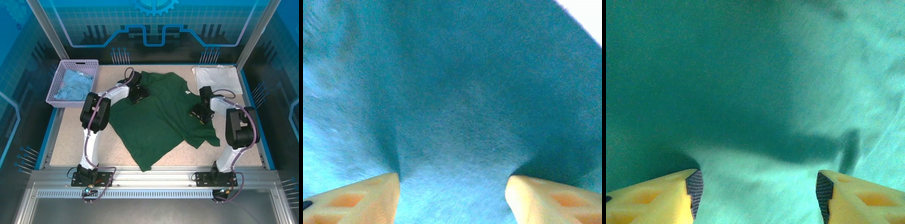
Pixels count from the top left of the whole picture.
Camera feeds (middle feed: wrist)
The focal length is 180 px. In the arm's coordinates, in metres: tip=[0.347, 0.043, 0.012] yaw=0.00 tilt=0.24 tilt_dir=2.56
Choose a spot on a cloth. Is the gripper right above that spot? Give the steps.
Cloth: pixel (466, 93)
Spot straight below the gripper: (456, 180)
Gap right in the picture ≈ 0.005 m
Gap up in the picture ≈ 0.046 m
Picture right, in the arm's axes = (cos(yaw), sin(yaw)) = (cos(0.00), sin(0.00)) = (1.000, 0.000)
Picture up, in the arm's axes = (-sin(yaw), cos(yaw)) = (0.000, 1.000)
Move = gap right × picture right + gap up × picture up = 0.005 × (1.000, 0.000) + 0.046 × (0.000, 1.000) = (0.005, 0.046) m
New position = tip + move = (0.347, 0.043) + (0.005, 0.046) = (0.352, 0.089) m
Distance to move = √(0.005² + 0.046²) = 0.046 m
Lined up (within 0.02 m)? 0.046 ≥ 0.02, so no
